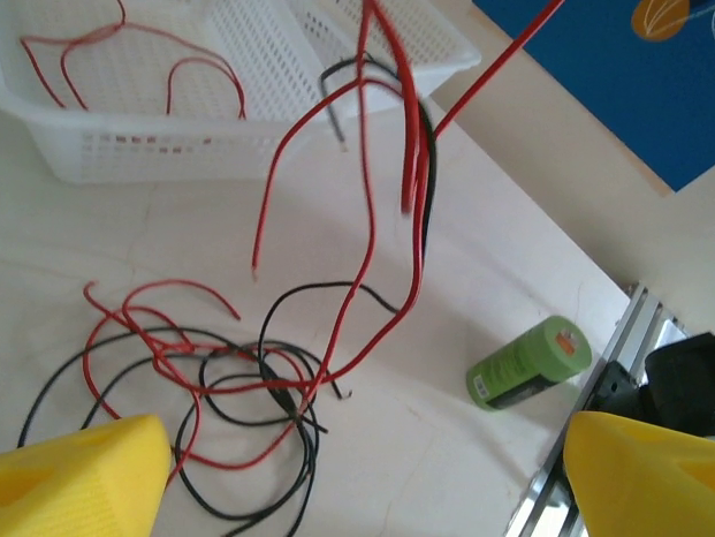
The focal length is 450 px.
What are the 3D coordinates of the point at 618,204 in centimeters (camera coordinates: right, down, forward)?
(39.2, -9.6, 67.3)

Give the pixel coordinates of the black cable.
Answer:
(324,285)

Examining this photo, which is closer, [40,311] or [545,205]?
[40,311]

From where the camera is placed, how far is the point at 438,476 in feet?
1.206

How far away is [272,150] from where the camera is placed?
402 millimetres

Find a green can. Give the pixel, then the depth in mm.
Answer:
(529,362), 370 mm

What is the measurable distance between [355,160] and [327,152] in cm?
3.6

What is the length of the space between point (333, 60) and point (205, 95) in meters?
0.148

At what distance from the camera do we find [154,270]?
1.183ft

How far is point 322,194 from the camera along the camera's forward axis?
1.622 ft

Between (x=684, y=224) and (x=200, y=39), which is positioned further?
(x=684, y=224)

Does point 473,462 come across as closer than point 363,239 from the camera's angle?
Yes

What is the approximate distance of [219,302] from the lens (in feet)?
1.211

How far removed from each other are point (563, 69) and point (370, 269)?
450 millimetres

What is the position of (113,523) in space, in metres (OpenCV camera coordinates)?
(-0.041, 0.043, 0.076)

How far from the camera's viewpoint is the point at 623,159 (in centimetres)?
64.6

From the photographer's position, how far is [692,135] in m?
0.585

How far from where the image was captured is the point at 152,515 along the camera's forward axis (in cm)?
9.0

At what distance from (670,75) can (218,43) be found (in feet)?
1.882
